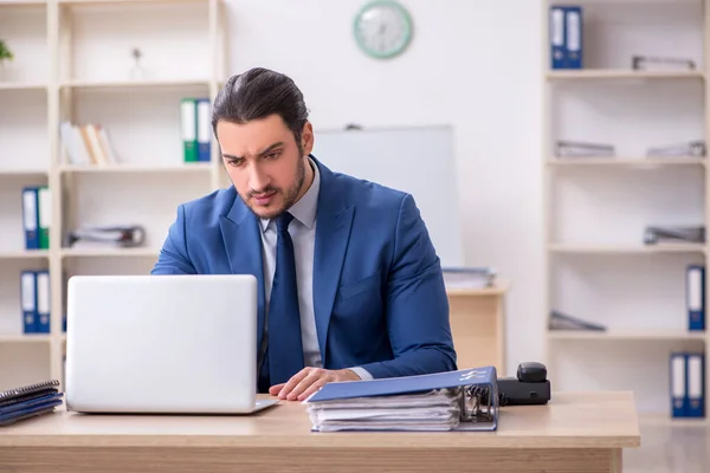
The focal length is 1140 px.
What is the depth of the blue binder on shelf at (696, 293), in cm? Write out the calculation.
Edges: (695, 264), (696, 330)
Real size ≈ 30.6 cm
Size in pixels = sqrt((696 - 695)^2 + (330 - 264)^2) = 66 px
Distance from the camera = focal length * real size / size in pixels = 1140 * 30.6 / 66 = 528.5 cm
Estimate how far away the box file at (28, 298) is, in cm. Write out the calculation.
Edges: (27, 270), (29, 333)
Real size ≈ 30.6 cm
Size in pixels = sqrt((29 - 27)^2 + (333 - 270)^2) = 63 px
Distance from the camera = focal length * real size / size in pixels = 1140 * 30.6 / 63 = 553.7 cm
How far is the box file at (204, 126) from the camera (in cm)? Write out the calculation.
Edges: (204, 98), (205, 161)
Real size ≈ 29.9 cm
Size in pixels = sqrt((205 - 204)^2 + (161 - 98)^2) = 63 px
Distance from the camera = focal length * real size / size in pixels = 1140 * 29.9 / 63 = 541.0 cm
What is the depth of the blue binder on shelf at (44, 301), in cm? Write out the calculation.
Edges: (43, 270), (44, 333)
Real size ≈ 30.3 cm
Size in pixels = sqrt((44 - 43)^2 + (333 - 270)^2) = 63 px
Distance from the camera = focal length * real size / size in pixels = 1140 * 30.3 / 63 = 548.3 cm
